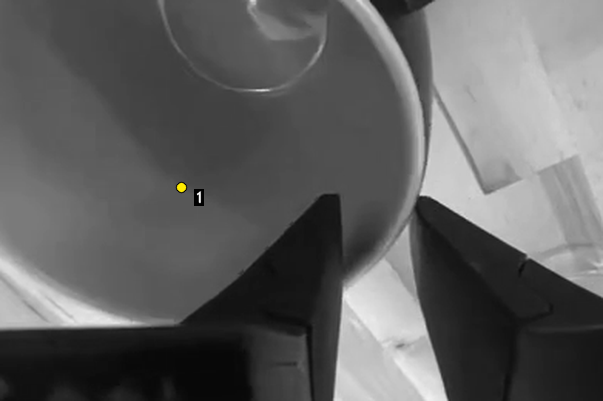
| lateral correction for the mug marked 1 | left |
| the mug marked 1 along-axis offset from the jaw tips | 1.4 in |
